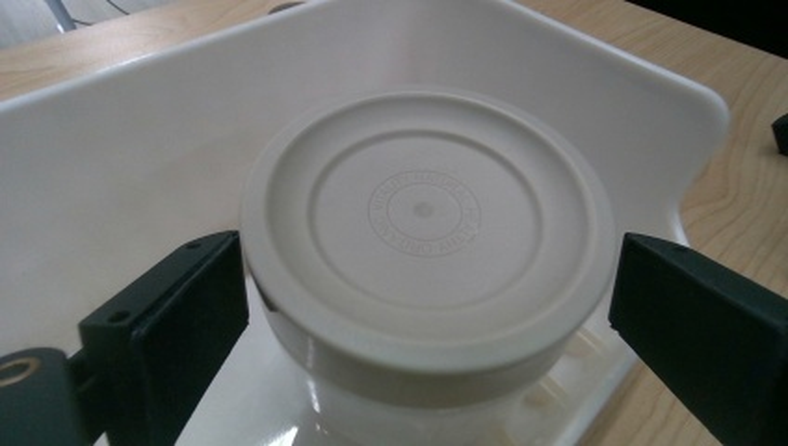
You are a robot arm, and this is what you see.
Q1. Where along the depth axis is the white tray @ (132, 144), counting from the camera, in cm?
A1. About 12.1 cm from the camera.

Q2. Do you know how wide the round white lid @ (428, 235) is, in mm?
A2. Just about 73 mm.

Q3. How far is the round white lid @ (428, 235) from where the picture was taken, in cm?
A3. It's about 8.4 cm away.

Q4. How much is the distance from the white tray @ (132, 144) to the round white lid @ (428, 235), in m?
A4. That's roughly 0.097 m.

